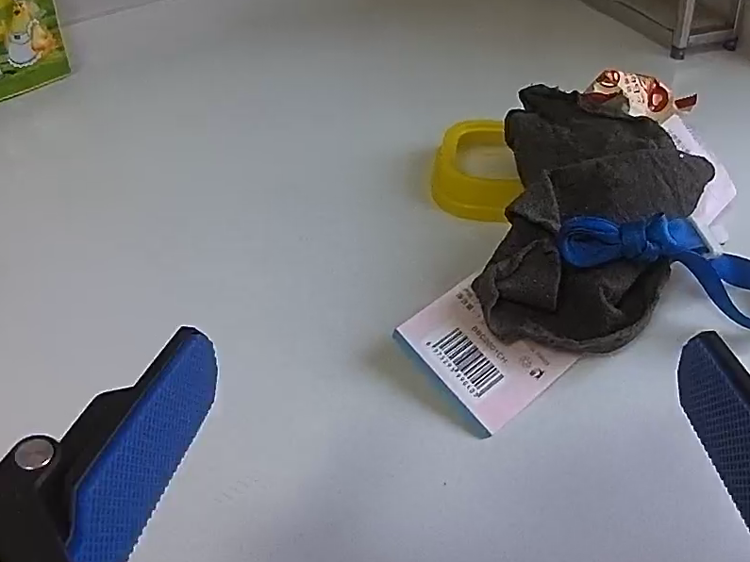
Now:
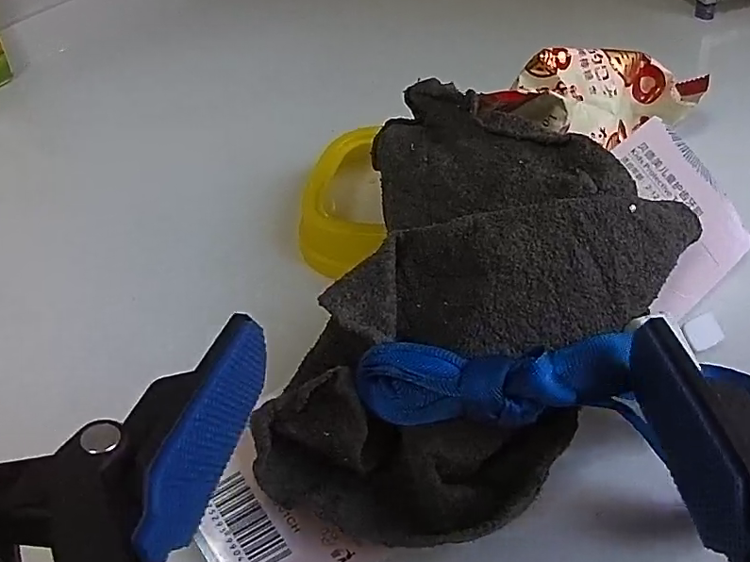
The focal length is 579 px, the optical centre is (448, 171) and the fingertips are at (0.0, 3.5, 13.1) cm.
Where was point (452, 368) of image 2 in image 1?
[613, 227]
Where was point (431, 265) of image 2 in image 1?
[574, 186]
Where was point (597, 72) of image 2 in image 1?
[633, 87]
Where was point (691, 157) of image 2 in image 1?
[697, 139]
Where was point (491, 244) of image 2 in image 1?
[610, 173]
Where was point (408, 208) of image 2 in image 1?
[544, 160]
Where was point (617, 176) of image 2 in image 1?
[667, 141]
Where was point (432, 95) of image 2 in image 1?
[542, 95]
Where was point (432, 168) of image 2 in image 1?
[558, 135]
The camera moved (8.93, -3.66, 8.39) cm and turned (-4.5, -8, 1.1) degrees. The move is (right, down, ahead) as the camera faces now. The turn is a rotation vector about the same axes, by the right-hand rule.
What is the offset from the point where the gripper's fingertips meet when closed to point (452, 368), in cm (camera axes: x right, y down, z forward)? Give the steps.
In image 1: (613, 227)
Lens distortion: small
With the camera's turn undone = (613, 227) rotated by (4.5, 8, -1.1) degrees = (704, 179)
Parallax in x = 704 - 452 = 252 px
Pixels from centre = 704 - 448 = 256 px
Depth = (focal length * move right - pixels from centre * move ahead) / parallax = (579 * 8.93 - 256 * 8.39) / 252 = (5170.47 - 2147.84) / 252 = 3022.63 / 252 = 12.0 cm
Right of the camera = (x - centre x) * depth / focal length = (452 - 448) * 12.0 / 579 = 0.1 cm
Down from the camera = (y - centre y) * depth / focal length = (368 - 171) * 12.0 / 579 = 4.1 cm
Offset = (right, down, depth) - fingertips = (0.1, 4.1, 12.0) - (0.0, 3.5, 13.1) = (0.1, 0.6, -1.1) cm
If I closed now, would that point be between the fingertips? yes
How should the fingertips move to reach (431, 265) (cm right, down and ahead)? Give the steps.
In image 1: (574, 186)
Lens distortion: small
With the camera's turn undone = (574, 186) rotated by (4.5, 8, -1.1) degrees = (662, 137)
Parallax in x = 662 - 431 = 231 px
Pixels from centre = 662 - 448 = 214 px
Depth = (focal length * move right - pixels from centre * move ahead) / parallax = (579 * 8.93 - 214 * 8.39) / 231 = (5170.47 - 1795.46) / 231 = 3375.01 / 231 = 14.6 cm
Right of the camera = (x - centre x) * depth / focal length = (431 - 448) * 14.6 / 579 = -0.4 cm
Down from the camera = (y - centre y) * depth / focal length = (265 - 171) * 14.6 / 579 = 2.4 cm
Offset = (right, down, depth) - fingertips = (-0.4, 2.4, 14.6) - (0.0, 3.5, 13.1) = (-0.4, -1.1, 1.5) cm
If I closed now, would that point be between the fingertips? no
